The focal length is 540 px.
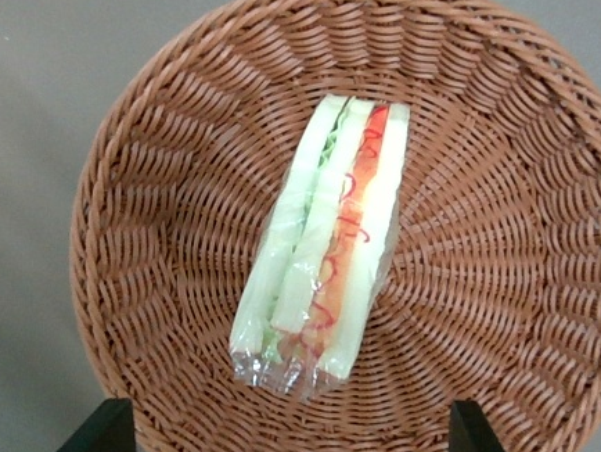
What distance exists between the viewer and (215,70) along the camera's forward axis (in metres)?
0.275

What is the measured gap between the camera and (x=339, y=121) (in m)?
0.264

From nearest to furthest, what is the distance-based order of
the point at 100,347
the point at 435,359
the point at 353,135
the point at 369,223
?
the point at 369,223 < the point at 353,135 < the point at 100,347 < the point at 435,359

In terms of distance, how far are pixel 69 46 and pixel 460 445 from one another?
303 millimetres

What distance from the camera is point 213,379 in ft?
1.059

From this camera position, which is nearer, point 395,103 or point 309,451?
point 395,103

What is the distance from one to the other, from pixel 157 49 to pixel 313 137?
12.2 centimetres

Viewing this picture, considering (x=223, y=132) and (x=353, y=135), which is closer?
(x=353, y=135)

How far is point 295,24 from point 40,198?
7.45 inches

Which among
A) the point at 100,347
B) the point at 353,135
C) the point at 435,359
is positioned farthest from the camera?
the point at 435,359

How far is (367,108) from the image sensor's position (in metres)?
0.272

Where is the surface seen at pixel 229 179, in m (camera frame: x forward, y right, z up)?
(0.310, -0.040, 0.026)

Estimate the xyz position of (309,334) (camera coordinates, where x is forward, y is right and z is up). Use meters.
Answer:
(0.197, 0.004, -0.040)

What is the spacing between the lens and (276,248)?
0.218m

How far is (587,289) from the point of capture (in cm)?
27.2

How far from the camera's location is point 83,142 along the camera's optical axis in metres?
0.328

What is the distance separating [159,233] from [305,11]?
147 millimetres

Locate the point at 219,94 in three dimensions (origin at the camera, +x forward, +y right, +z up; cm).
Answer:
(29.0, -4.3, 6.9)

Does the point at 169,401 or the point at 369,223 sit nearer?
the point at 369,223

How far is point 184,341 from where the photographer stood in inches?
12.73

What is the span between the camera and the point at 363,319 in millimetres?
208

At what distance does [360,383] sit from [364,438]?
0.034 m

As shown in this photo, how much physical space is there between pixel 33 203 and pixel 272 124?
0.512 ft
